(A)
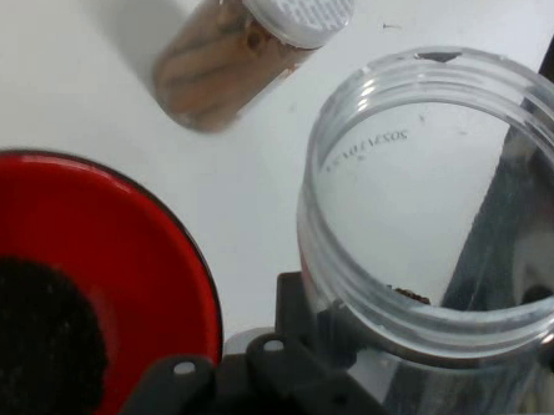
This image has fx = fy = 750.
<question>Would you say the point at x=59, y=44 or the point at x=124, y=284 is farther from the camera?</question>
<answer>point at x=59, y=44</answer>
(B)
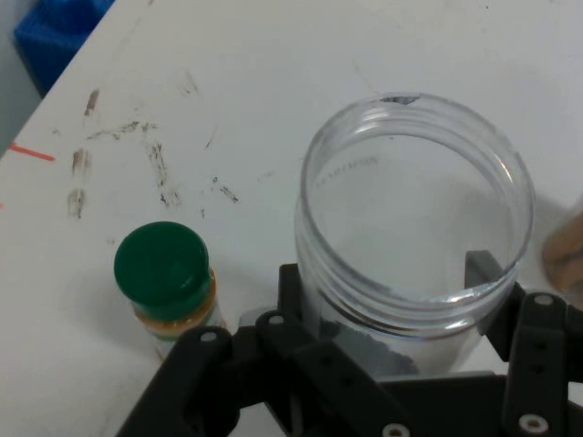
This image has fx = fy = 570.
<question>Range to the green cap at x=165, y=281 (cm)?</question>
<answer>21.8</answer>
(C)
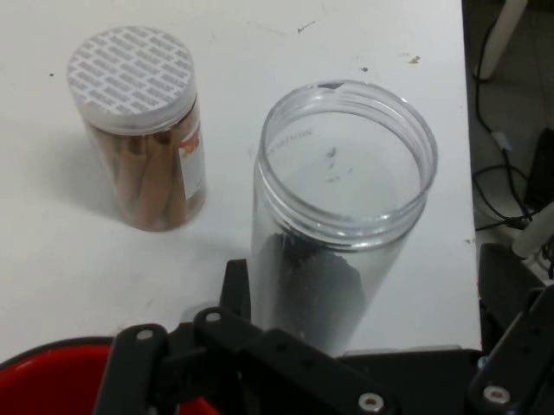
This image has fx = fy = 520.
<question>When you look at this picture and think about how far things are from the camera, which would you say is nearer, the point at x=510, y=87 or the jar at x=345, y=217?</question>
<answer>jar at x=345, y=217</answer>
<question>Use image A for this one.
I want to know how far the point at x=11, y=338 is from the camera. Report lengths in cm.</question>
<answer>33.8</answer>
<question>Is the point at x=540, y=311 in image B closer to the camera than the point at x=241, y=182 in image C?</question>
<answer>Yes</answer>
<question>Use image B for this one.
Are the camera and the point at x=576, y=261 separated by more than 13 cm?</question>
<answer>Yes</answer>
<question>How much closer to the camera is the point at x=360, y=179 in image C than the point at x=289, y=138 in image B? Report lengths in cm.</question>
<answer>20.5</answer>
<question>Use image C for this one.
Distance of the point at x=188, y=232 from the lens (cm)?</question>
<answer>35.6</answer>
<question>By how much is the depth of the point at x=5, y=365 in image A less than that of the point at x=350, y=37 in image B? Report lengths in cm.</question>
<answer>10.2</answer>
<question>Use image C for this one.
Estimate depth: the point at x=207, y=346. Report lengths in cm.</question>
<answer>13.0</answer>
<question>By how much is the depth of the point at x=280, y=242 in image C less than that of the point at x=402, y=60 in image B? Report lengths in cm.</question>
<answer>22.8</answer>
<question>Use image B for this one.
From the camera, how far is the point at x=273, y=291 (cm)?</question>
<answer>32.8</answer>
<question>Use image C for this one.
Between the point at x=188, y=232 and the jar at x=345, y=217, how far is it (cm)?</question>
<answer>20.7</answer>
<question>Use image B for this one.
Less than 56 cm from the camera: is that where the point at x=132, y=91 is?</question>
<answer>Yes</answer>
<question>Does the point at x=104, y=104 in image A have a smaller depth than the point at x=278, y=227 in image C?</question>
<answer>No</answer>
